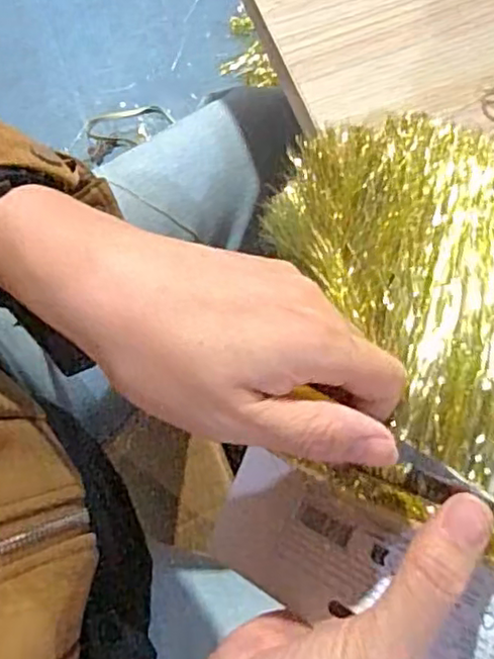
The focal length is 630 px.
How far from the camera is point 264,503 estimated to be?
31.4cm

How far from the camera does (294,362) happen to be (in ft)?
0.76

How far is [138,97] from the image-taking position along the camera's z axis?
116.9cm

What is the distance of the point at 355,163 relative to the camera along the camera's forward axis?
32.4 centimetres

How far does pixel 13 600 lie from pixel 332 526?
5.09 inches

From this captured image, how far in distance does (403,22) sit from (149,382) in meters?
0.27

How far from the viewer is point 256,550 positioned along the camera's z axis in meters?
0.31

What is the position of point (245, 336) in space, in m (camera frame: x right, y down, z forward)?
(0.000, 0.000, 0.229)

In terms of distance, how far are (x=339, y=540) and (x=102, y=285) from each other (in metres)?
0.15

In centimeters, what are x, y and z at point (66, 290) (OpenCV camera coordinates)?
(-6.5, -1.6, 23.2)

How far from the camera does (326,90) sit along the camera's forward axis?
34.5cm

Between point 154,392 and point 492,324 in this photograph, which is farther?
point 492,324

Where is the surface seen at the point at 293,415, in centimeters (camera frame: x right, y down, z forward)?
(1.7, 2.8, 23.3)

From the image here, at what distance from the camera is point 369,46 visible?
0.35 m

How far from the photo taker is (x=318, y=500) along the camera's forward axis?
0.980ft

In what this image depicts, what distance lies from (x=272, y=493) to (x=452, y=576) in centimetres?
10.0

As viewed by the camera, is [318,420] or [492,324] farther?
[492,324]

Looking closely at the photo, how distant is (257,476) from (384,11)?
27.5 cm

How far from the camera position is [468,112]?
34.2 centimetres

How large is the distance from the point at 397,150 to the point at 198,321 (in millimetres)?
152
